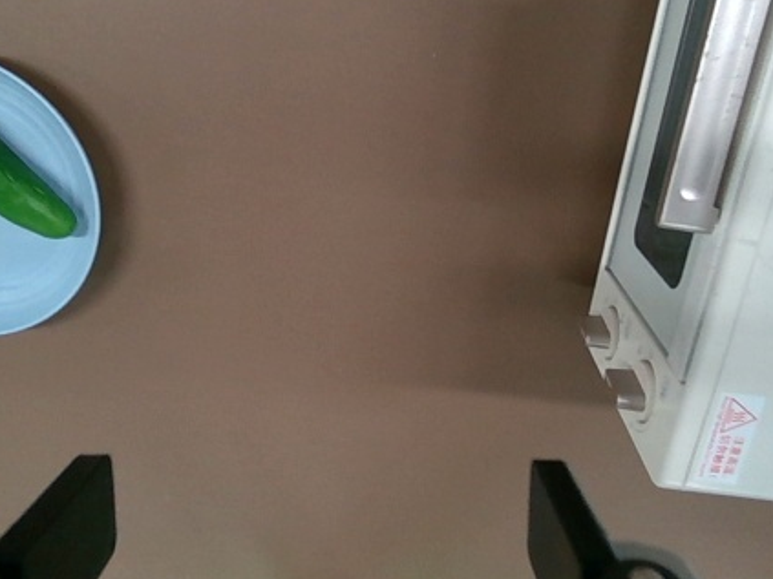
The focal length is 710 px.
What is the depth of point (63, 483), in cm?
12.4
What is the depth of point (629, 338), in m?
0.44
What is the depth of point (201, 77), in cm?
51.4
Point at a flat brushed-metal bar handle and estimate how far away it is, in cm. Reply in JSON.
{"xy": [720, 86], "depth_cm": 32.1}
